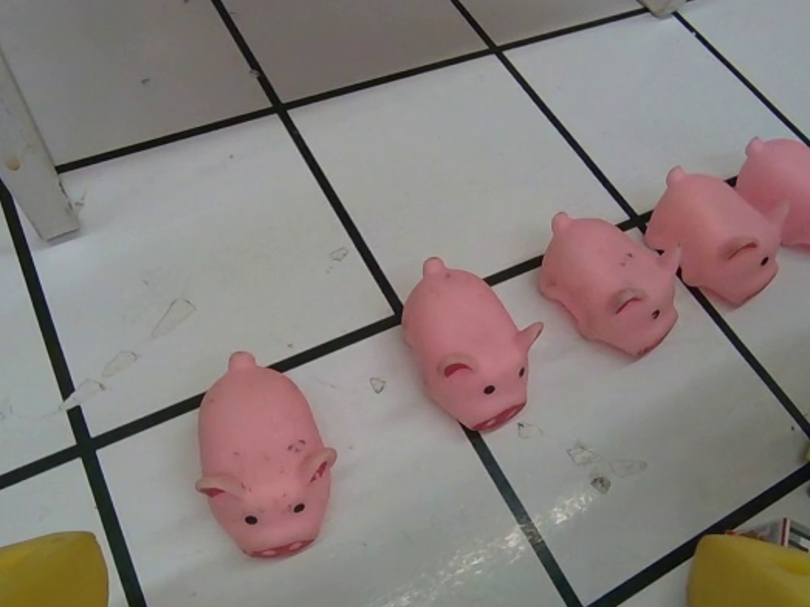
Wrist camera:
(1) distance left right from fingers to the white shelf leg at x=5, y=137?
Solution: 4.0 inches left
(2) How deep is the white shelf leg at x=5, y=137 relative to the fingertips, in the gripper's pointing direction?
Solution: 3.7 inches
(3) How much up or down, in tool terms, separates the jaws' aim from the white shelf leg at x=5, y=137?
Solution: 2.0 inches up
